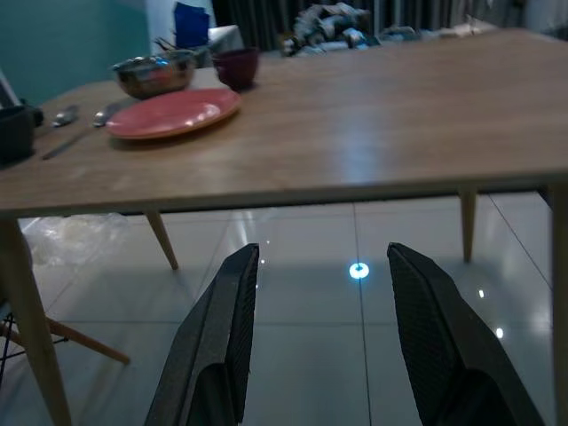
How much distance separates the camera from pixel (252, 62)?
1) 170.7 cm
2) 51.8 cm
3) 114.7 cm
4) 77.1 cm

4)

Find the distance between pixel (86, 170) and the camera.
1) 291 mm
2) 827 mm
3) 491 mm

3)

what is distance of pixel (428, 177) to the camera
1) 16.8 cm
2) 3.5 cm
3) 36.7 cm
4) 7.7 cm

3)

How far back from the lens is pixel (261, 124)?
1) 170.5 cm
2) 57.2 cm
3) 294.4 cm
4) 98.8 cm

2)

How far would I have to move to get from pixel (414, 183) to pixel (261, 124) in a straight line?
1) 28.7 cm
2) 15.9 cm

1)

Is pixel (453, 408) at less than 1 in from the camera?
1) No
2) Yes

1)

